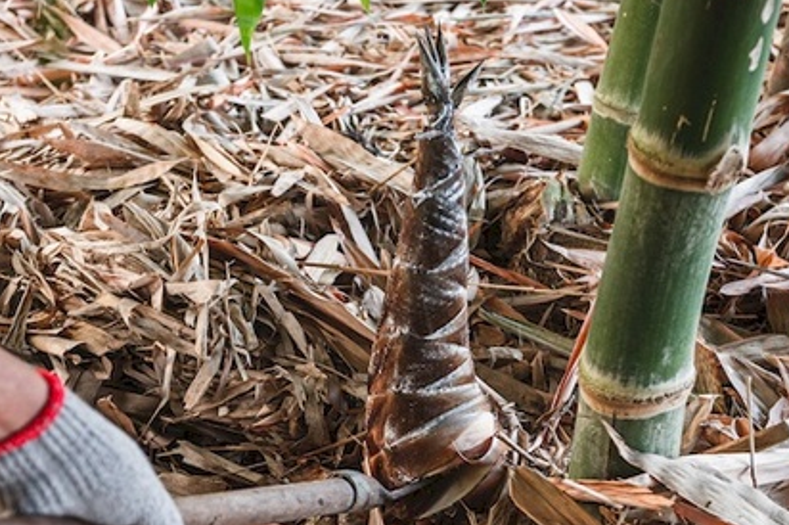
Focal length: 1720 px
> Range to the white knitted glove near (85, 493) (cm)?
104 cm
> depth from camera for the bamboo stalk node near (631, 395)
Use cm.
121 cm
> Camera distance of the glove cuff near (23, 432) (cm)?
103 cm
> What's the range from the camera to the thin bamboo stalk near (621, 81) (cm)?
154 cm
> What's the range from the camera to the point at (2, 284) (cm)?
154 cm
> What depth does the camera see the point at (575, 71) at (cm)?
190 cm
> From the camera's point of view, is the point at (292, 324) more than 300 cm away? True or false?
false
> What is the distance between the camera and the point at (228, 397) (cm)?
144 cm
